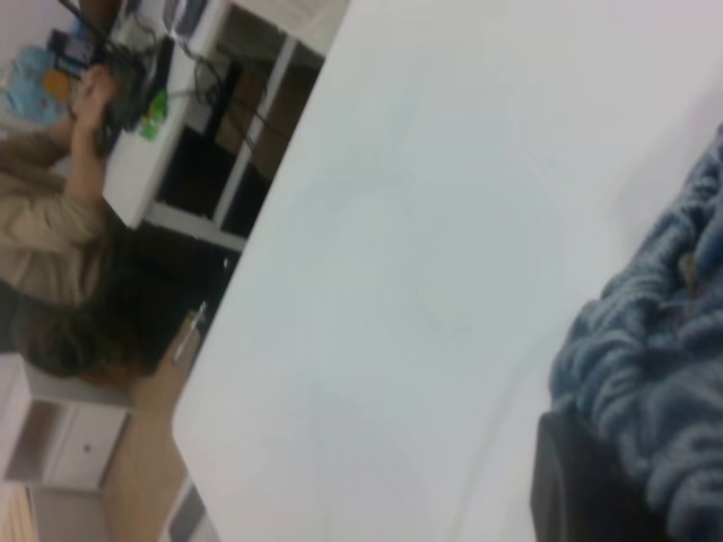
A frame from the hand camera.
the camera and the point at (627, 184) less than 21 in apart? Yes
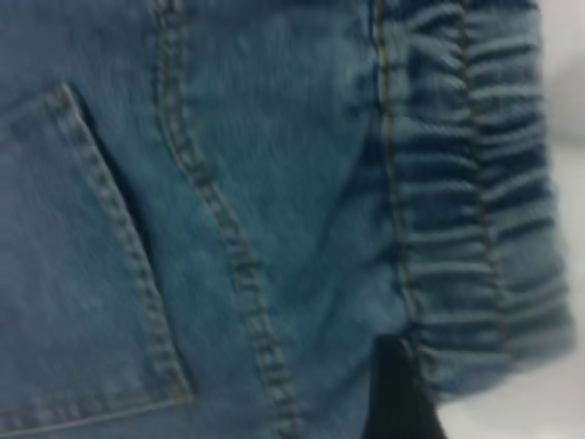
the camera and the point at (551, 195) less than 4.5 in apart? No
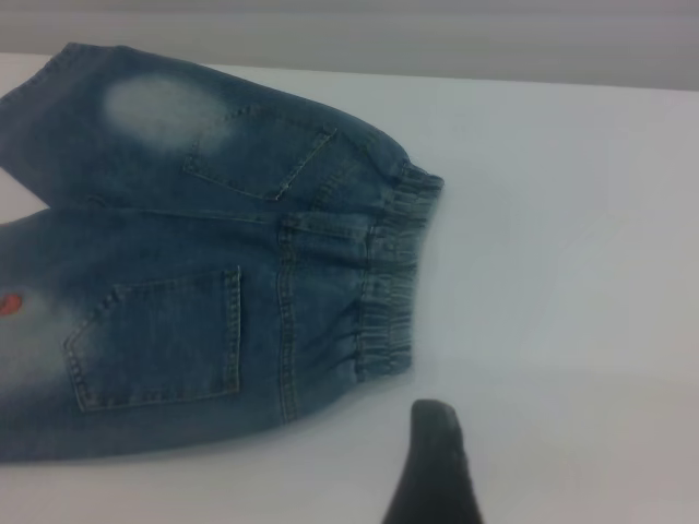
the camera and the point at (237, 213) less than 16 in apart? No
